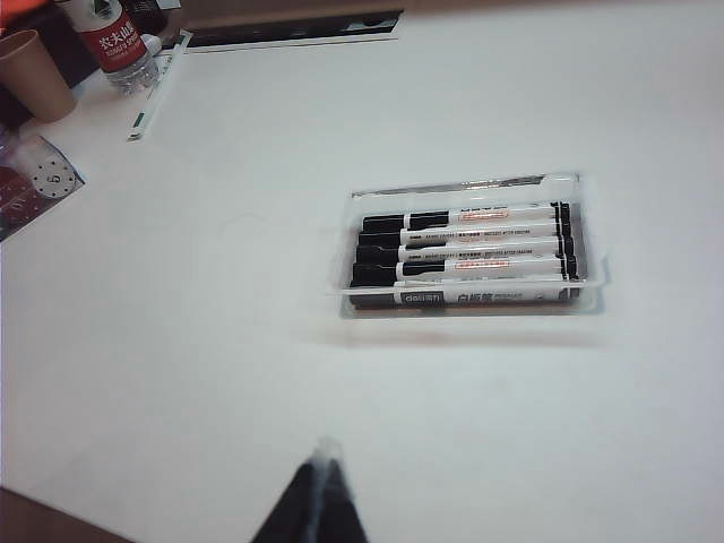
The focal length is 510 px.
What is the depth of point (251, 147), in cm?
51.9
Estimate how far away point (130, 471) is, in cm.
31.5
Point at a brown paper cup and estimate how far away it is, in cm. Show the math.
Pixel: (31, 76)
Edges: (11, 90), (55, 65)
Span in pixels = sqrt((55 - 11)**2 + (90 - 65)**2) = 51 px
Physical span ~ 6.1 cm
Distance from the camera = focal length * physical span / span in pixels = 510 * 6.1 / 51 = 61.0 cm
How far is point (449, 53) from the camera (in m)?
0.545
